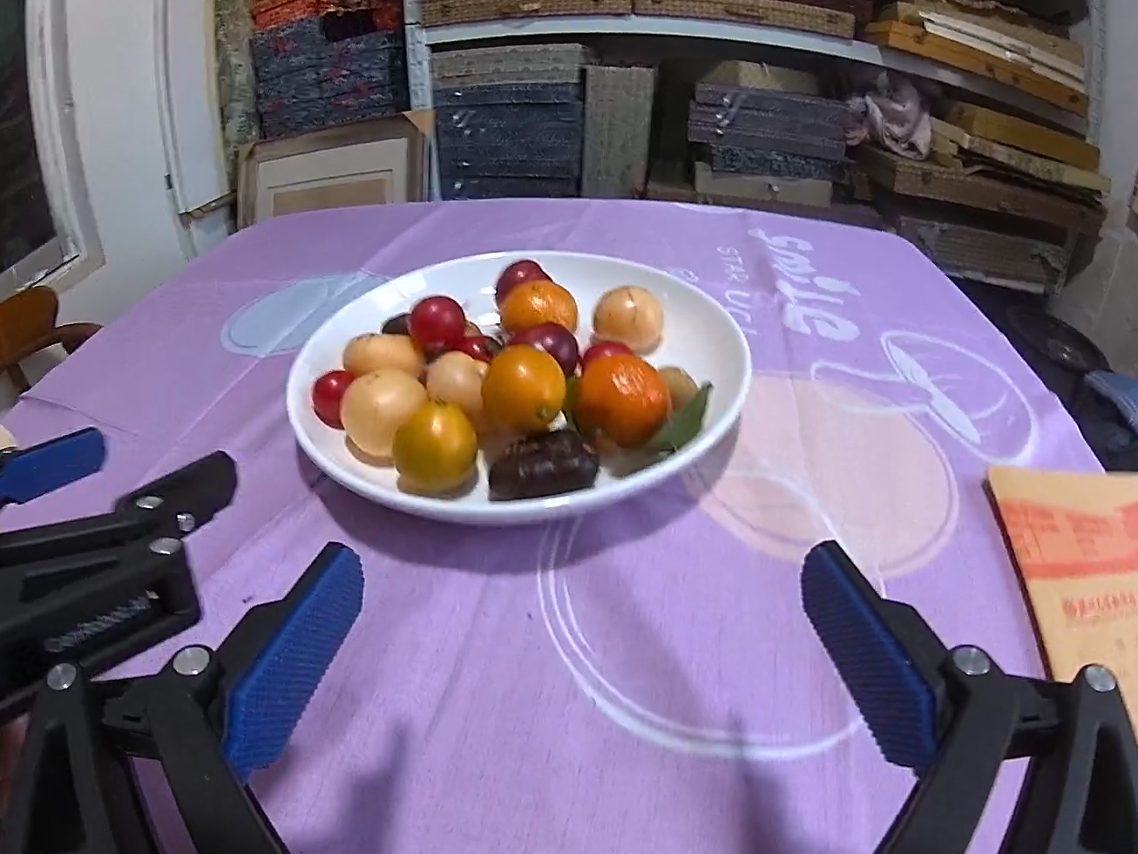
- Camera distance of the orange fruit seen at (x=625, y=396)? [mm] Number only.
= 235
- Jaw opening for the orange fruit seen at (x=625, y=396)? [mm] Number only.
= 42
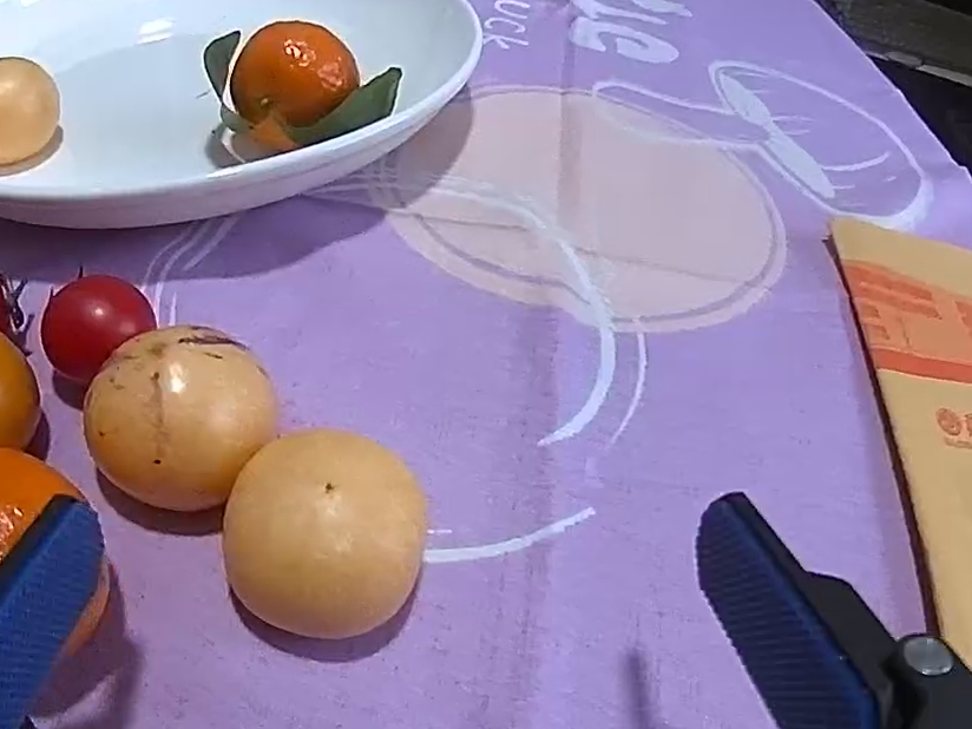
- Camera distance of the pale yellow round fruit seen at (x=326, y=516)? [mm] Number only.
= 133
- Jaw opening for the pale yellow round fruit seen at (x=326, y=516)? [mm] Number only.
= 40
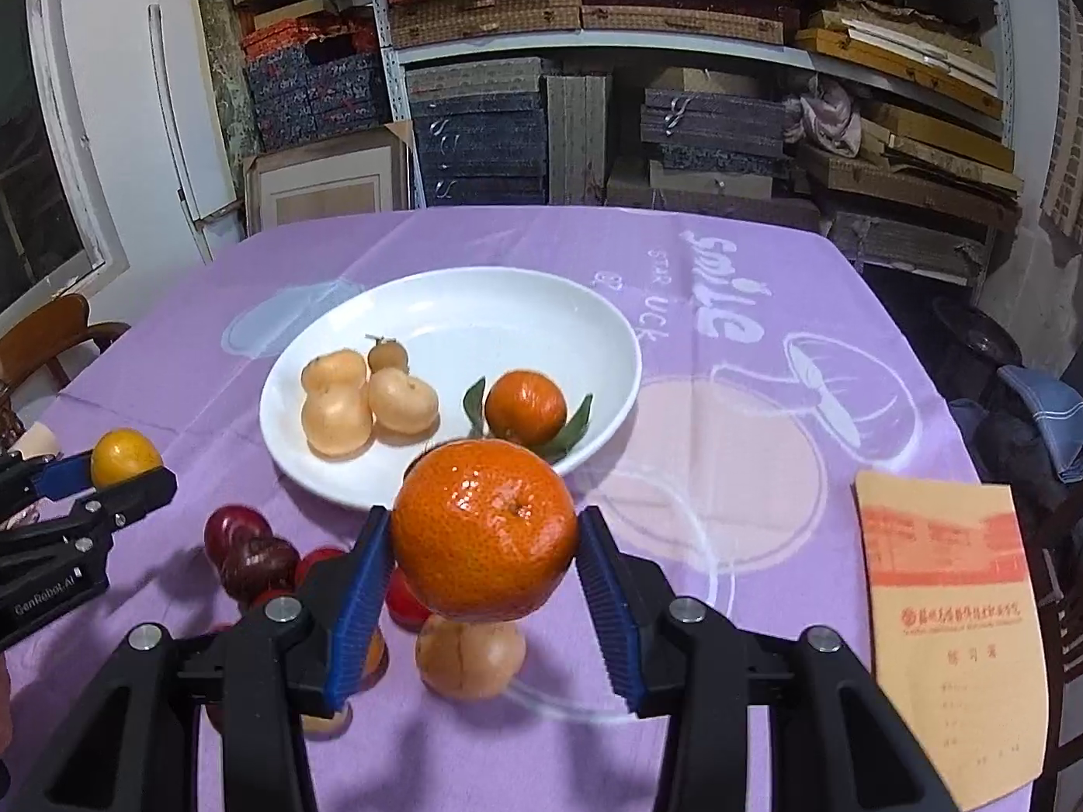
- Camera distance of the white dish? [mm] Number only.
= 398
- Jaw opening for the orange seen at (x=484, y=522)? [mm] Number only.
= 46
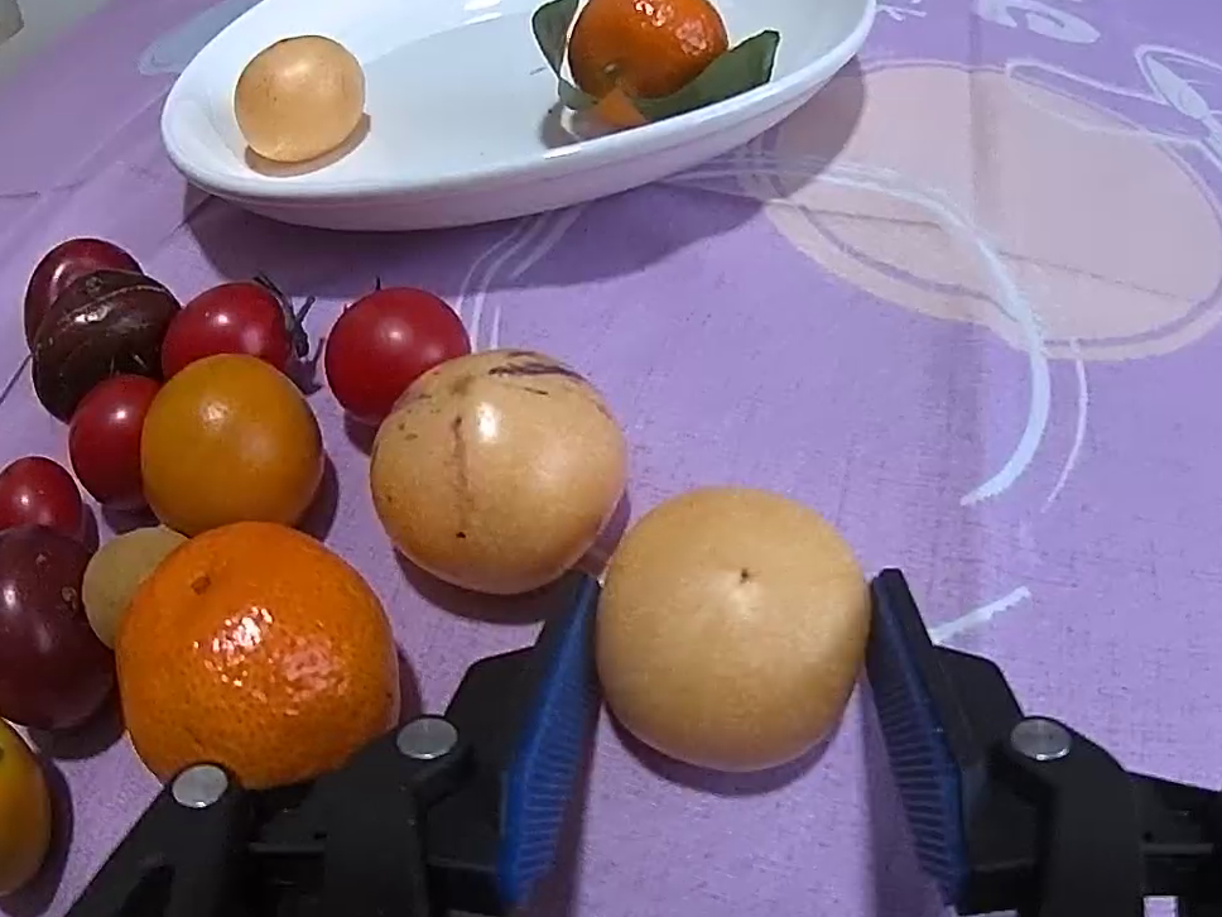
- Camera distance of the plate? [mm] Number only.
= 225
